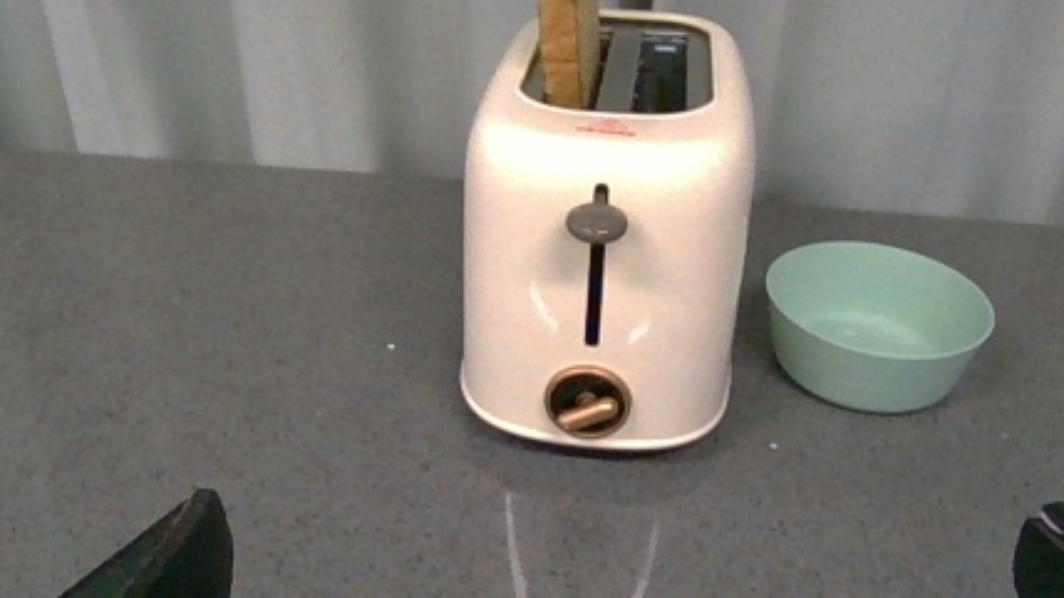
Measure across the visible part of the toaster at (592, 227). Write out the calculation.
Real size ≈ 12.0 cm
Edge pixels: (464, 217), (745, 241)
Apparent size = sqrt((745 - 464)^2 + (241 - 217)^2) = 282 px
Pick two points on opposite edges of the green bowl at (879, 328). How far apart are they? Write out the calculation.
Real size ≈ 11.3 cm
Edge pixels: (772, 326), (993, 326)
Apparent size = 993 - 772 = 221 px
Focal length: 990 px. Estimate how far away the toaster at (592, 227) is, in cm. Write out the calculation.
Distance from the camera = focal length * real size / apparent size = 990 * 12.0 / 282 = 42.1 cm
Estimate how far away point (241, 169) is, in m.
0.785
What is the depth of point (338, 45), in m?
0.709
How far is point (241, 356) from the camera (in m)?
0.549
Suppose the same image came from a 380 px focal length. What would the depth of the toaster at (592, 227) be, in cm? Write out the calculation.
Distance from the camera = focal length * real size / apparent size = 380 * 12.0 / 282 = 16.2 cm
